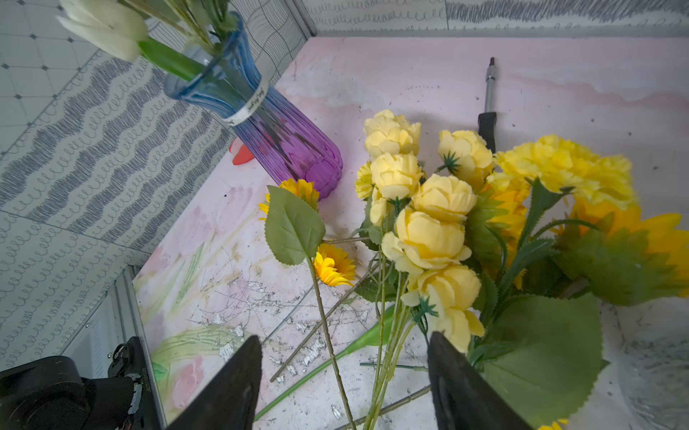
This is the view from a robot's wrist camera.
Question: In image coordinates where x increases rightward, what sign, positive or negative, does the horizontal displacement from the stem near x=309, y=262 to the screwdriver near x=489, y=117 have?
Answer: Positive.

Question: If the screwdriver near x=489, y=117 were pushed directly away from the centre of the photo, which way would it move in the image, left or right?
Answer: Right.

